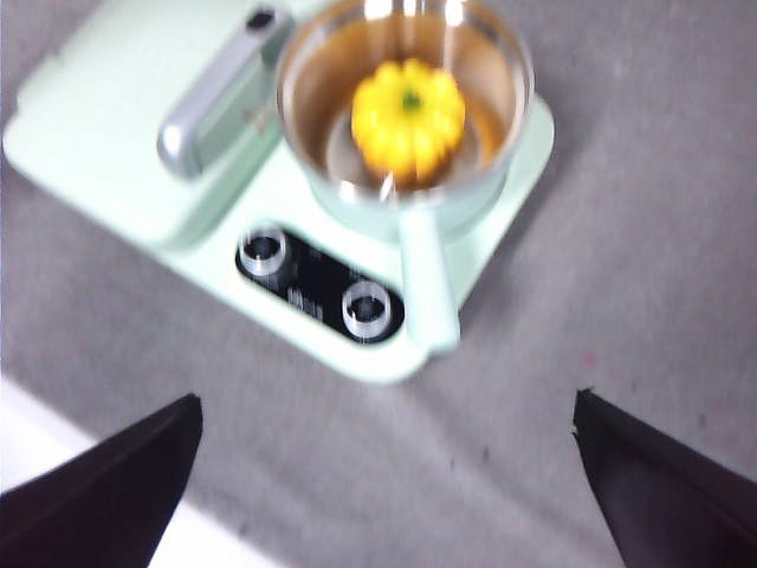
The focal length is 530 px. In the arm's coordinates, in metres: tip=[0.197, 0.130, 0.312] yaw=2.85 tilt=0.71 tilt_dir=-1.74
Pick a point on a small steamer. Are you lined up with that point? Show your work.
Small steamer: at (408, 117)
Going straight down, the gripper lands at: (427, 449)
Offset right in the picture ≈ -0.005 m
Offset up in the picture ≈ 0.206 m
Picture right, in the arm's axes = (cos(yaw), sin(yaw)) = (cos(2.85), sin(2.85)) = (-0.958, 0.287)
Picture up, in the arm's axes = (-sin(yaw), cos(yaw)) = (-0.287, -0.958)
Move = offset right · picture right + offset up · picture up = -0.005 · (-0.958, 0.287) + 0.206 · (-0.287, -0.958) = (-0.054, -0.199) m
Goal = tip + move = (0.197, 0.130) + (-0.054, -0.199) = (0.143, -0.069) m
Distance to move = √((-0.054)² + (-0.199)²) = 0.206 m
Lined up (within 0.02 m)? 0.206 ≥ 0.02, so no
